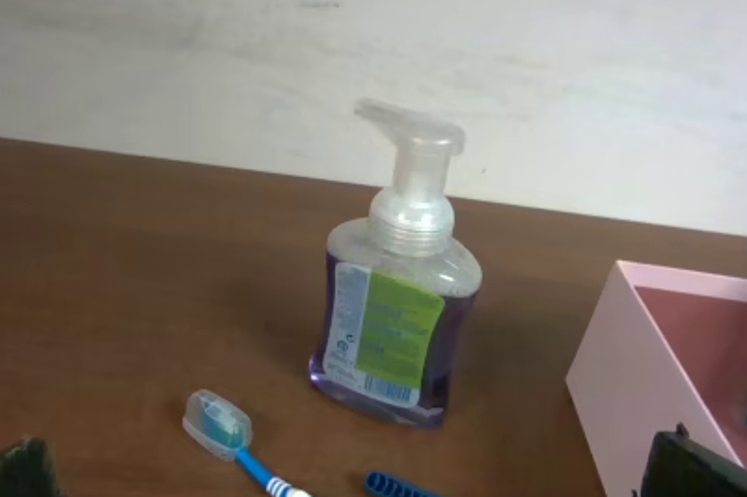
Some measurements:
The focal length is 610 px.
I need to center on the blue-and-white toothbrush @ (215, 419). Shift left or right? left
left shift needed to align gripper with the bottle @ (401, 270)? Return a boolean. false
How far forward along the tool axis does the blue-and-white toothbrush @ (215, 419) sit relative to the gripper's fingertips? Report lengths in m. 0.163
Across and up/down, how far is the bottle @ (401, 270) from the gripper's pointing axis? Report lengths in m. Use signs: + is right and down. 0.022, 0.063
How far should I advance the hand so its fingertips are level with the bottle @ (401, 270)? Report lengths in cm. 18.8
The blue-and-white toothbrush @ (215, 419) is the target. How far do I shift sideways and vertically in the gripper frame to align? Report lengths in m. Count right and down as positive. -0.070, 0.134
